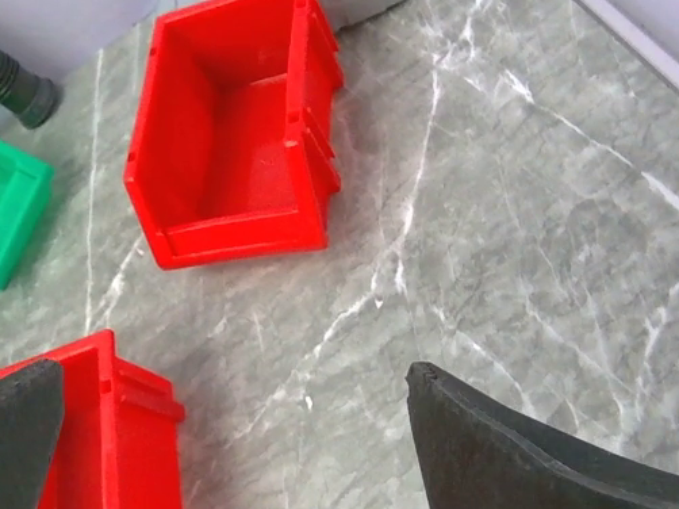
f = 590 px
How far to go forward till I'm level with the red bins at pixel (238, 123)?
For the fingertips to be even with the red bins, the arm must advance 314 mm.
